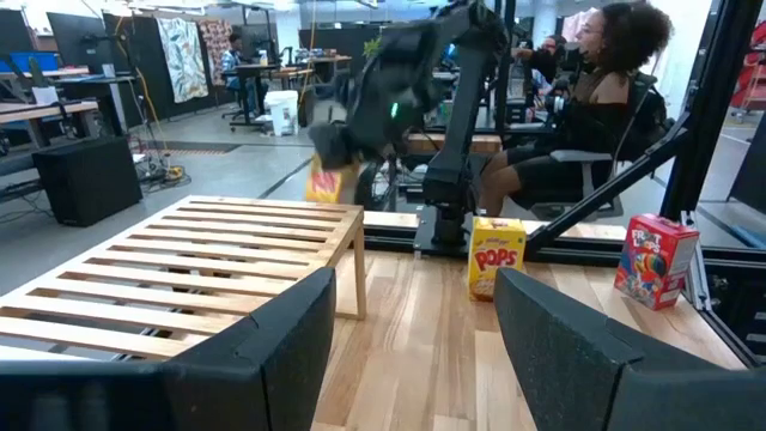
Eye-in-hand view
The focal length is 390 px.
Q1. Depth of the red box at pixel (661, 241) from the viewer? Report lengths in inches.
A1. 21.2

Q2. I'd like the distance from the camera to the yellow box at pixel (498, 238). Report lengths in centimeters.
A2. 54.5

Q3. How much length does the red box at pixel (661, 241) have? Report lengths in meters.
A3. 0.127

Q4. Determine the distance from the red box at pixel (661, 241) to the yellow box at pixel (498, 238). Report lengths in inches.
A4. 9.0

